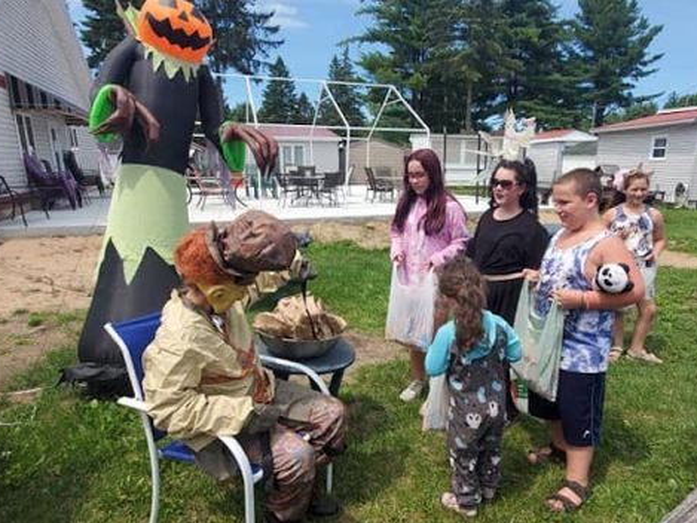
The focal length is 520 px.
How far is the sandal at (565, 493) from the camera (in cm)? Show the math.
Edge pixels: (547, 498), (588, 498)
Actual size ≈ 20.2 cm
Size in the image = 588 - 547 = 41 px
Depth = focal length · actual size / size in the image = 520 · 20.2 / 41 = 256.2 cm
